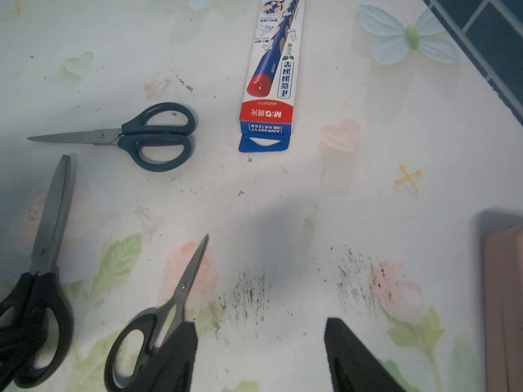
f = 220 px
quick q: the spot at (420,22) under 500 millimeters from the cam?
Yes.

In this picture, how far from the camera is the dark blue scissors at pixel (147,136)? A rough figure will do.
8 inches.

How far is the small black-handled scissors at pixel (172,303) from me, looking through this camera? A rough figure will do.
7 inches.

